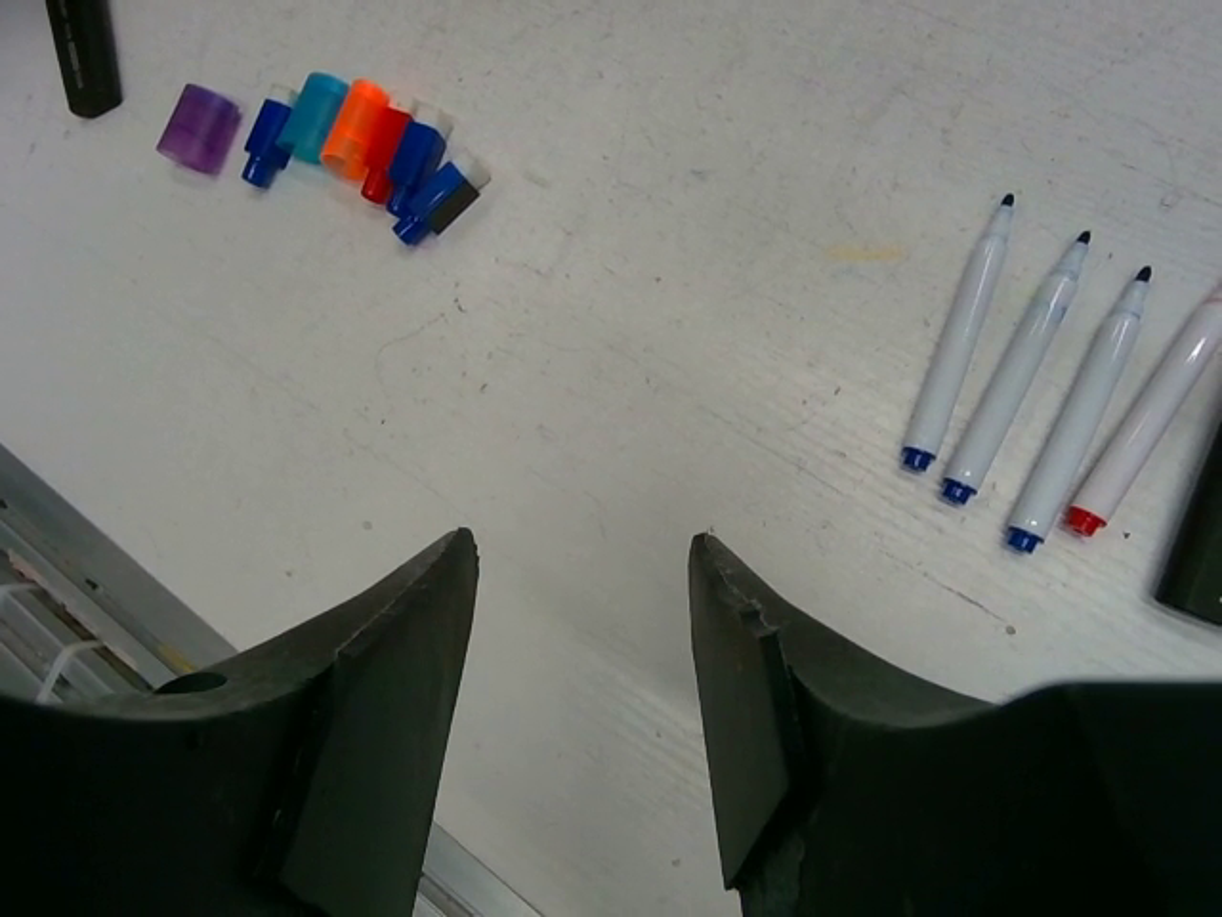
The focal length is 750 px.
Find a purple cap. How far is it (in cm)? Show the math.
Pixel: (201, 128)
Opposite edges: (185, 164), (218, 93)
Span in the image = sqrt((218 - 185)**2 + (164 - 93)**2) = 78 px
Real span ~ 3.2 cm
Depth = focal length * real span / span in the image = 750 * 3.2 / 78 = 30.8 cm
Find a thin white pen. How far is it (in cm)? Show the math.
Pixel: (1045, 491)
Opposite edges: (1017, 551), (1150, 270)
Span in the image = sqrt((1150 - 1017)**2 + (551 - 270)**2) = 311 px
Real span ~ 8.9 cm
Depth = focal length * real span / span in the image = 750 * 8.9 / 311 = 21.5 cm
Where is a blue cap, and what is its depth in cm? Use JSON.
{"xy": [913, 459], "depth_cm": 21.8}
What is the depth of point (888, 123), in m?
0.239
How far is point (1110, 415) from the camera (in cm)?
20.8
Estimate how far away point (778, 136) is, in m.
0.249
